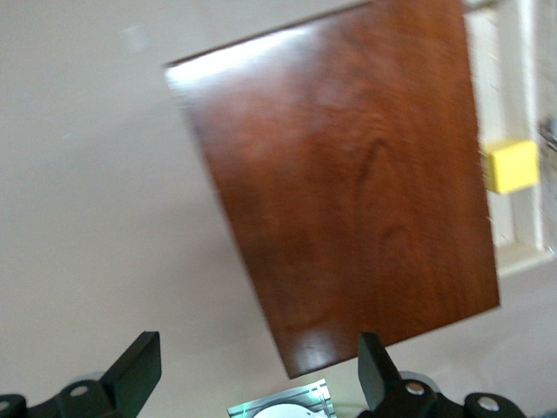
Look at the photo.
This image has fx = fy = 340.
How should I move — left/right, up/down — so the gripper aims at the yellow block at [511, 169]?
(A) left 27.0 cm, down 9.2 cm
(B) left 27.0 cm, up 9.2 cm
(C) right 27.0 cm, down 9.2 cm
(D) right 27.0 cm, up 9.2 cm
(D) right 27.0 cm, up 9.2 cm
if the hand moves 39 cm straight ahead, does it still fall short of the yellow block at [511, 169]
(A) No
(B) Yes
(A) No
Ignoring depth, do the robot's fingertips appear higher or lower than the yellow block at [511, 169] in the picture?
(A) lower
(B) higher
(A) lower
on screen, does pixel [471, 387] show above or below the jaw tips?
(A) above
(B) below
(B) below
